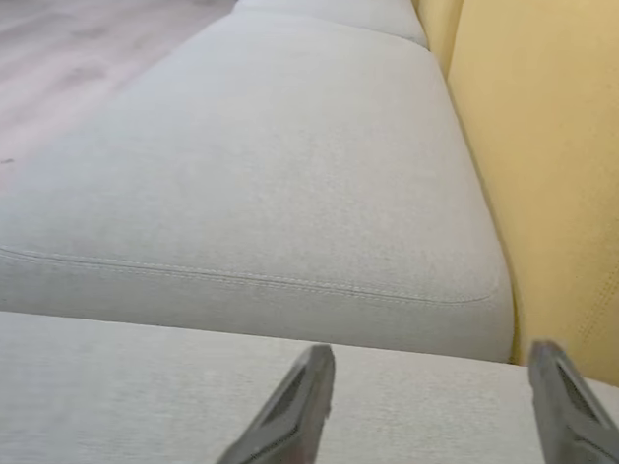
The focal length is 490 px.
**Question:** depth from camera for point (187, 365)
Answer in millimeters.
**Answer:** Its depth is about 333 millimeters.

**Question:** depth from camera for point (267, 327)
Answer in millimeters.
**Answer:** Its depth is about 475 millimeters.

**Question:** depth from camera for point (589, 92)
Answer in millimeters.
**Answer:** Its depth is about 455 millimeters.

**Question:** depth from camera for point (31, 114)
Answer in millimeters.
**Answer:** Its depth is about 1586 millimeters.

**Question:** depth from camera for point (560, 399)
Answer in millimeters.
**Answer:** Its depth is about 78 millimeters.

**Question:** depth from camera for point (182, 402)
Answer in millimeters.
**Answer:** Its depth is about 300 millimeters.

